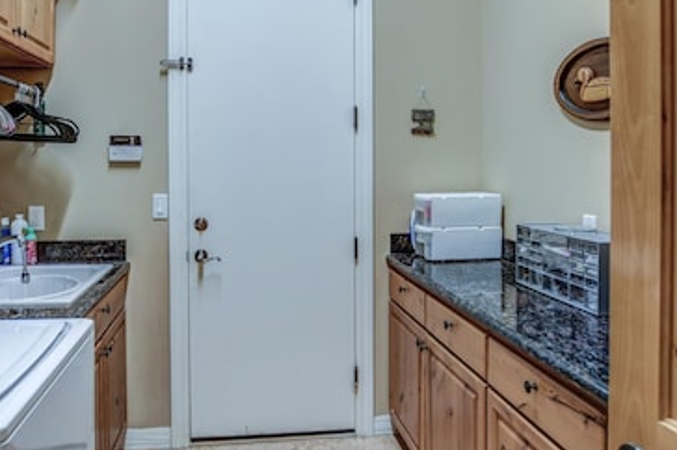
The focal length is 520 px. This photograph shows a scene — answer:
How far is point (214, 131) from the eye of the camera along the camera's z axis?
2.46 metres

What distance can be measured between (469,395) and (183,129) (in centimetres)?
169

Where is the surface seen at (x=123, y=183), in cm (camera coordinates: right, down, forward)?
(-101, -21, 248)

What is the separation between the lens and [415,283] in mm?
2204

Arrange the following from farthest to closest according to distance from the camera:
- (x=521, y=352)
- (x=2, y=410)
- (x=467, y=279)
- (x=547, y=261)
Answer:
(x=467, y=279) → (x=547, y=261) → (x=521, y=352) → (x=2, y=410)

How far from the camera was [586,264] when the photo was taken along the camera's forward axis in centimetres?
149

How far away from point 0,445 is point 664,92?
4.18ft

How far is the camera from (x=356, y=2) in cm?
246

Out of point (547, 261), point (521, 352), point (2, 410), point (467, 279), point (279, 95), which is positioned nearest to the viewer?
point (2, 410)

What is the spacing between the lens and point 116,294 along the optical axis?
7.55ft

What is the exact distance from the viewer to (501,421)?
1534 mm

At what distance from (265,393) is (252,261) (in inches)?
25.3

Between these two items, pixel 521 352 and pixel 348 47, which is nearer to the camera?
pixel 521 352

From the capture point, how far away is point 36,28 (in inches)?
83.9

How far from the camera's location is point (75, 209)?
2.47 m

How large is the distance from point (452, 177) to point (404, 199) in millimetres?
283

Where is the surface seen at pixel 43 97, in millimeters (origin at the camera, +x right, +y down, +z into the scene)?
(-1357, -596, 2380)

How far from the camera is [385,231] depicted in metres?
2.62

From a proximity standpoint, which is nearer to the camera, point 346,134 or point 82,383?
point 82,383

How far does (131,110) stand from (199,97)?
330 mm

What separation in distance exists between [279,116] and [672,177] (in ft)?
6.52

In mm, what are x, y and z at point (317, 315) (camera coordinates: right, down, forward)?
(-101, 427, 2615)

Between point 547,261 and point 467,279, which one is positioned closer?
point 547,261
